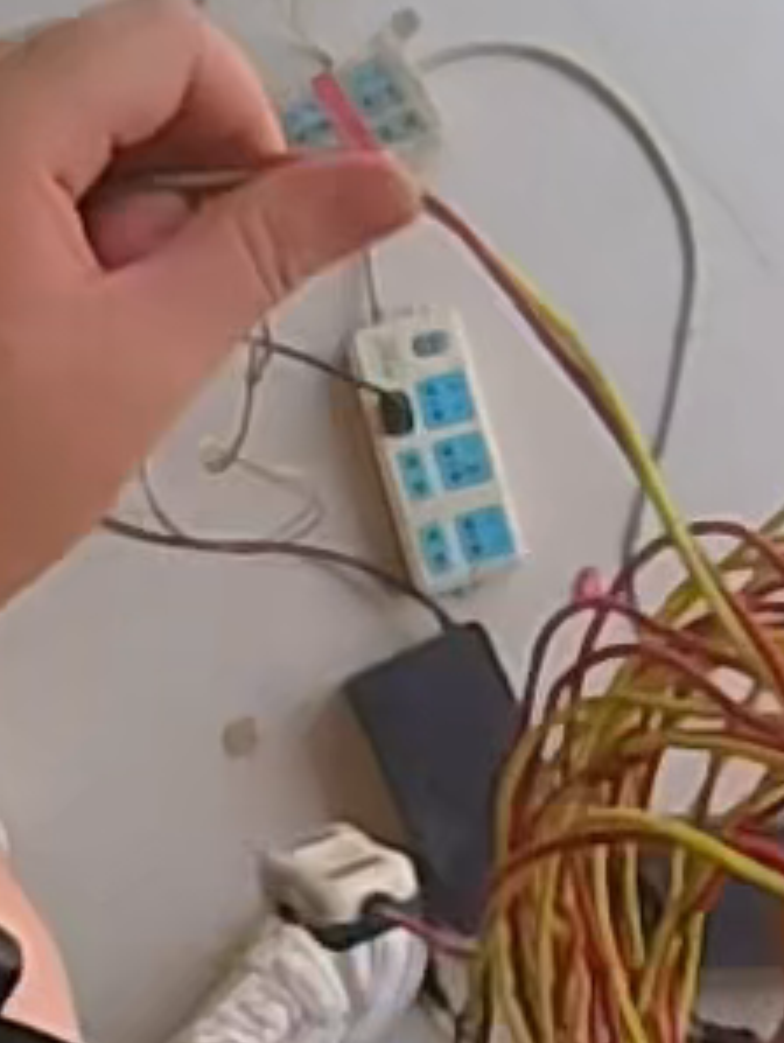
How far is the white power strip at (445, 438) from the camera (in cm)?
130.5
